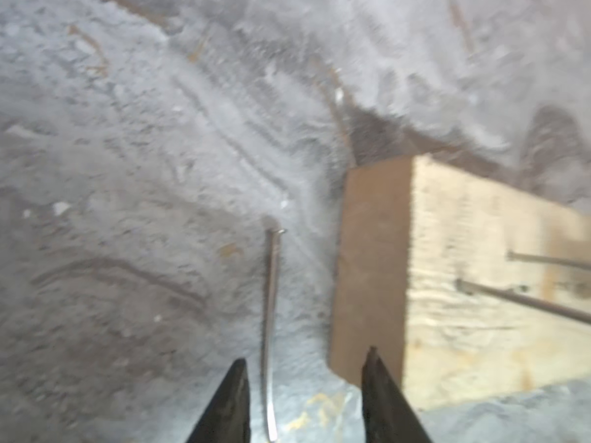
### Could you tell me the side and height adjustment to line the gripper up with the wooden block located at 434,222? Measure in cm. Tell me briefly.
Shift it 4.5 centimeters to the right and 2.3 centimeters up.

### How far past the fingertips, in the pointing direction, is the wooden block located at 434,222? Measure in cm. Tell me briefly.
3.5 centimeters along the approach axis.

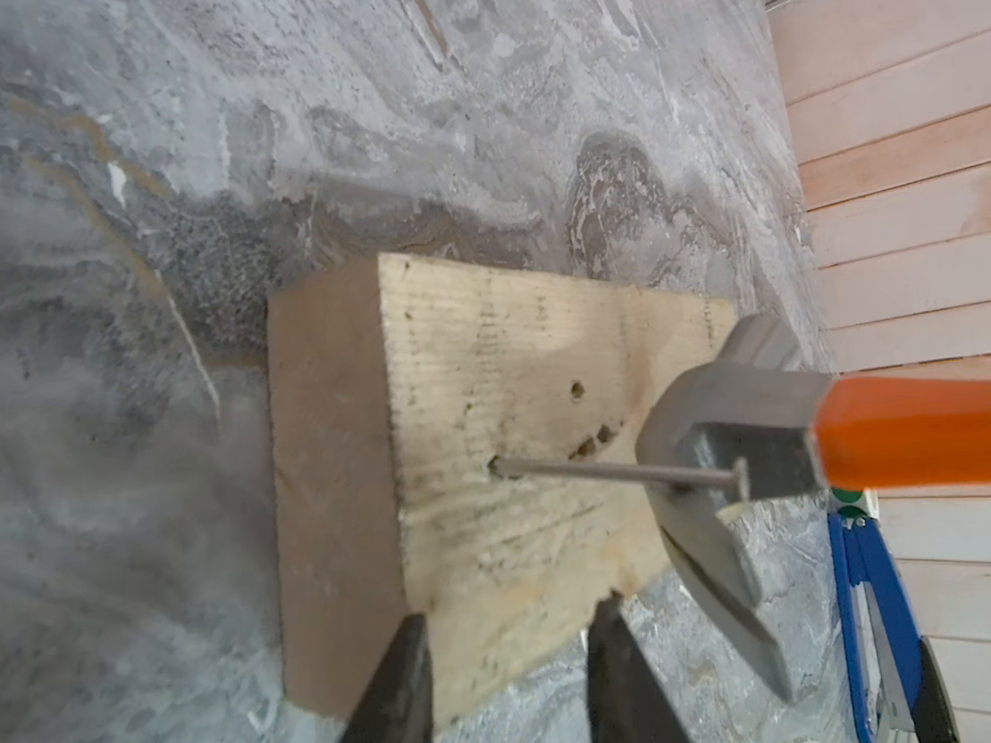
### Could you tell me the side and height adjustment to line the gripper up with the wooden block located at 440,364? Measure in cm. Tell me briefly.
Shift it 1.4 centimeters to the left and 2.4 centimeters up.

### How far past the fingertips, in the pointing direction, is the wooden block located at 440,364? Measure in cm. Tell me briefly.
3.4 centimeters along the approach axis.

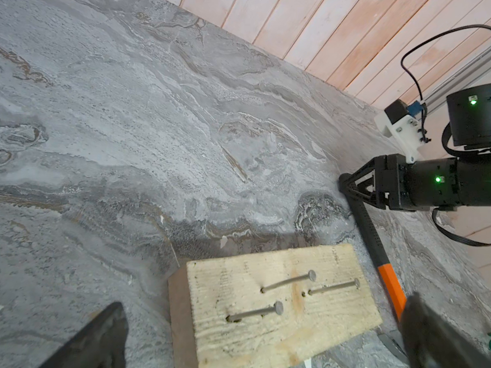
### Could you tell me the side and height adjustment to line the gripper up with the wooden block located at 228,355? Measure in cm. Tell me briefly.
Shift it 2.3 centimeters to the left and 10.1 centimeters down.

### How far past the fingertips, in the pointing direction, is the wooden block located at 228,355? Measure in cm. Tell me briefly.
4.2 centimeters along the approach axis.

